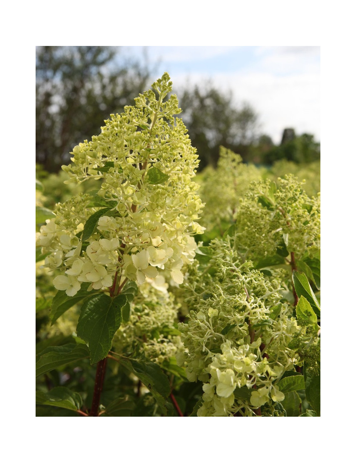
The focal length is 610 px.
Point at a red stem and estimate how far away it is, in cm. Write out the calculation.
Location: (98, 386)
Endpoints: (93, 416), (103, 358)
Size in the image = √((103 − 93)² + (416 − 358)²) = 59 px
Real size ≈ 6.9 cm
Distance from the camera = focal length × real size ÷ size in the image = 610 × 6.9 ÷ 59 = 71.3 cm
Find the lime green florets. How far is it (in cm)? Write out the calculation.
Location: (130, 201)
Endpoints: (89, 290), (169, 77)
Size in the image = √((169 − 89)² + (290 − 77)²) = 228 px
Real size ≈ 23.9 cm
Distance from the camera = focal length × real size ÷ size in the image = 610 × 23.9 ÷ 228 = 63.9 cm
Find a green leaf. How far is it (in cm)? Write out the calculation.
Location: (100, 323)
Endpoints: (92, 364), (106, 295)
Size in the image = √((106 − 92)² + (364 − 295)²) = 70 px
Real size ≈ 7.5 cm
Distance from the camera = focal length × real size ÷ size in the image = 610 × 7.5 ÷ 70 = 65.4 cm
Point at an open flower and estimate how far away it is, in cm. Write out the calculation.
Location: (143, 266)
Endpoints: (140, 251), (144, 282)
Size in the image = √((144 − 140)² + (282 − 251)²) = 31 px
Real size ≈ 3.1 cm
Distance from the camera = focal length × real size ÷ size in the image = 610 × 3.1 ÷ 31 = 61.0 cm
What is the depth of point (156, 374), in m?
0.72
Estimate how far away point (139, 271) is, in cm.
61.8
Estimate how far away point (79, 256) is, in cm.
66.2
